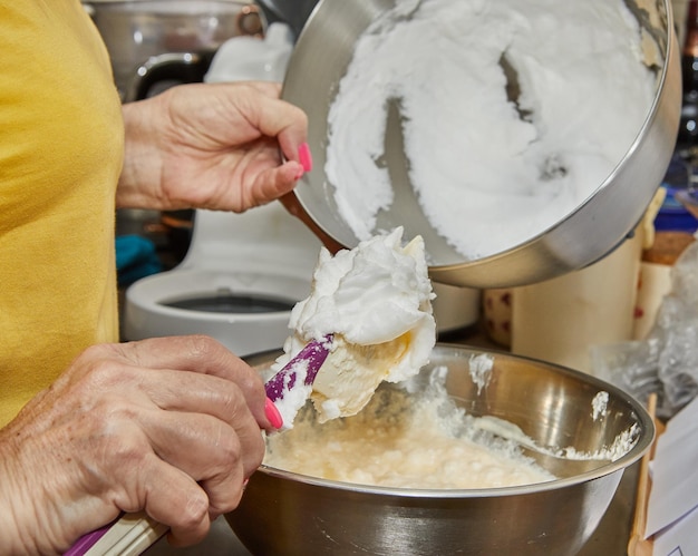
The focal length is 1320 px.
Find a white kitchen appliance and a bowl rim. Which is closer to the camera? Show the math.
White kitchen appliance: pixel (250, 251), depth ≈ 129.3 cm
Bowl rim: pixel (491, 493), depth ≈ 76.5 cm
Depths: 76.5 < 129.3
Closer: bowl rim
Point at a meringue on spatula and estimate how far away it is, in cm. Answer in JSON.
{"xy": [361, 325], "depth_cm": 81.0}
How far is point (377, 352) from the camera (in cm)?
84.2
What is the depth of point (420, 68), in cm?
99.1
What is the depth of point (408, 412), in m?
0.999
